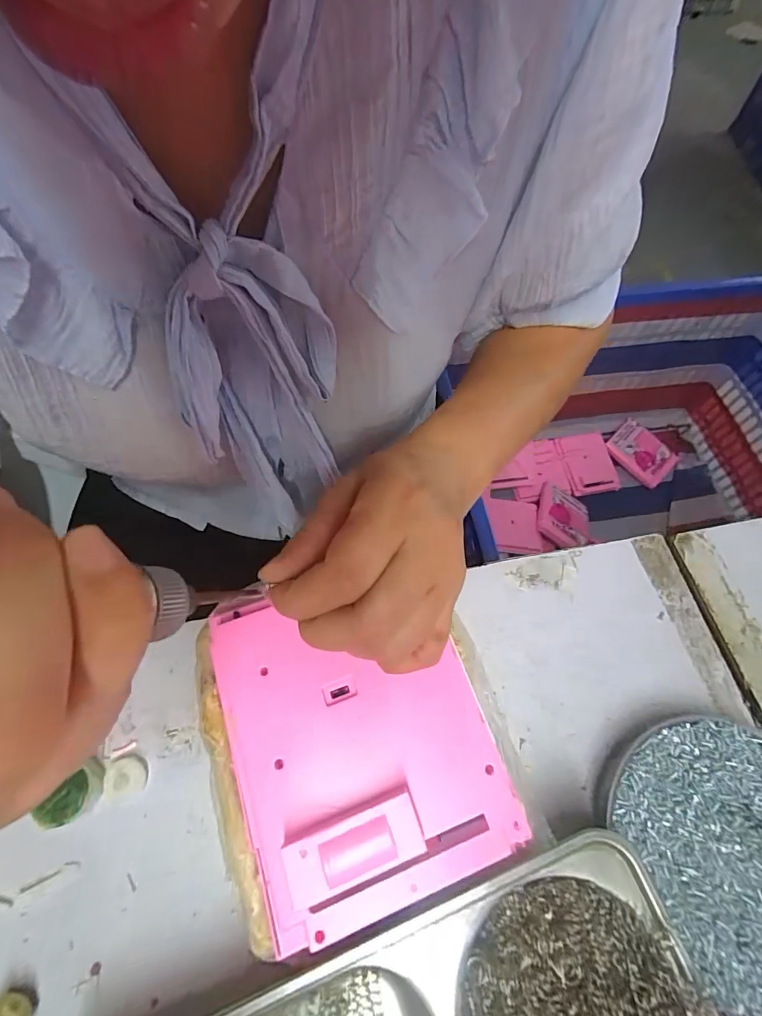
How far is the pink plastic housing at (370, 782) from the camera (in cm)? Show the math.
Opposite edges: (258, 603), (332, 945)
Real span ~ 18.0 cm
Span in the image = sqrt((332 - 258)**2 + (945 - 603)**2) = 350 px
Focal length ~ 440 px
Distance from the camera = focal length * real span / span in the image = 440 * 18.0 / 350 = 22.6 cm
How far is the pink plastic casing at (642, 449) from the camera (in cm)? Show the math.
Opposite edges: (615, 431), (667, 477)
Real span ~ 17.9 cm
Span in the image = sqrt((667 - 615)**2 + (477 - 431)**2) = 69 px
Distance from the camera = focal length * real span / span in the image = 440 * 17.9 / 69 = 114.1 cm
